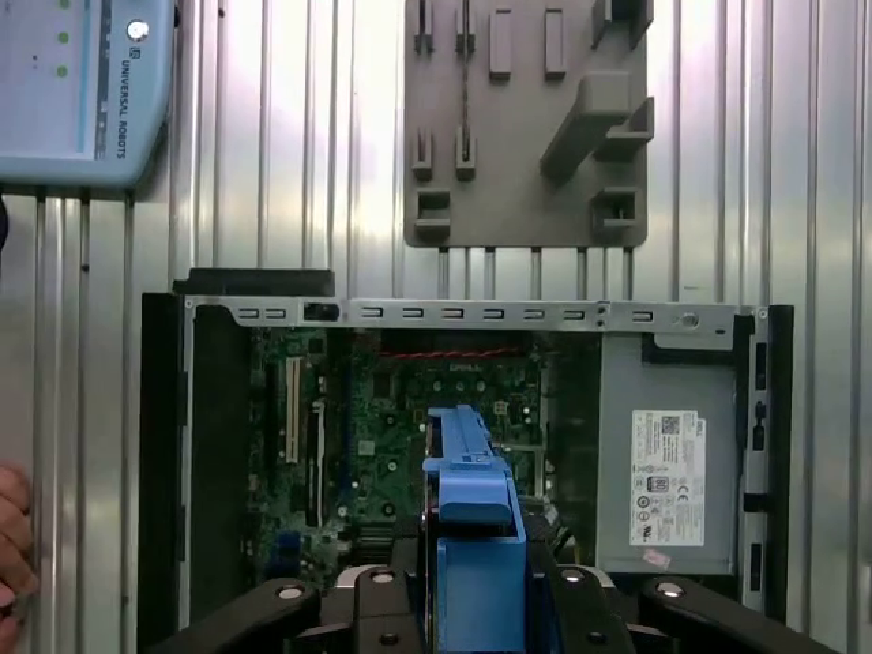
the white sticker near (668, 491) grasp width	41 mm
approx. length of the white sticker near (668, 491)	77 mm
